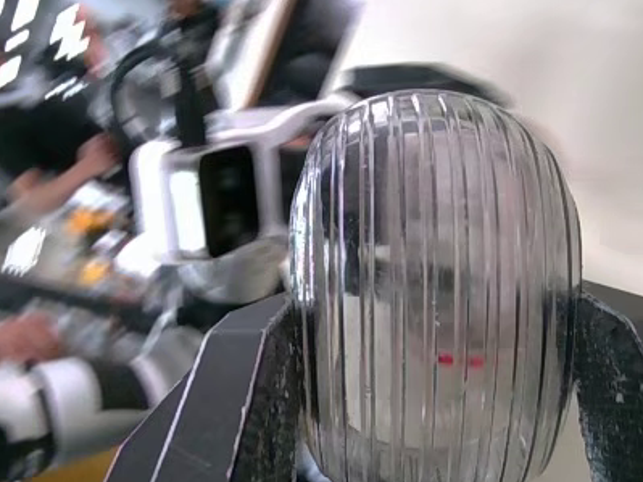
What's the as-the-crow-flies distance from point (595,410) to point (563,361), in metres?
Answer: 0.009 metres
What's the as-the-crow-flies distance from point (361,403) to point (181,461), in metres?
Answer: 0.033 metres
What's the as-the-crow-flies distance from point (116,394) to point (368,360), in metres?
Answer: 0.365 metres
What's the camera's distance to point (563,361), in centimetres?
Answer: 8.8 centimetres
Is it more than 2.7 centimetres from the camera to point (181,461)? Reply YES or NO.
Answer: YES
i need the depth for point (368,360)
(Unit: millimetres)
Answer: 88 millimetres
